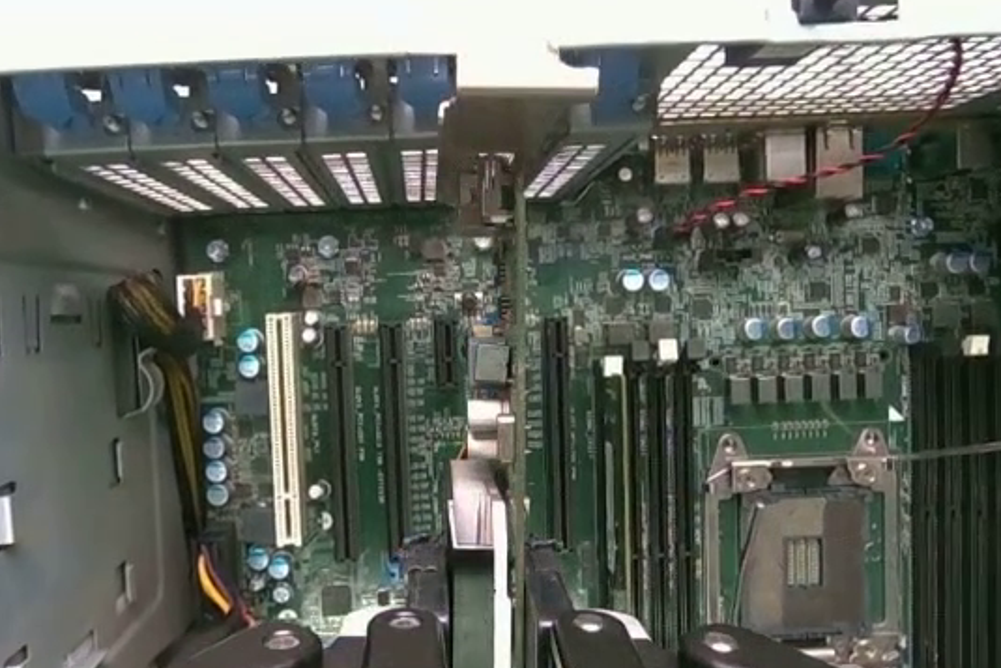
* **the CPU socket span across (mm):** 78
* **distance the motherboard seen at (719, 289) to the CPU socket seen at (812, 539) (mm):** 105
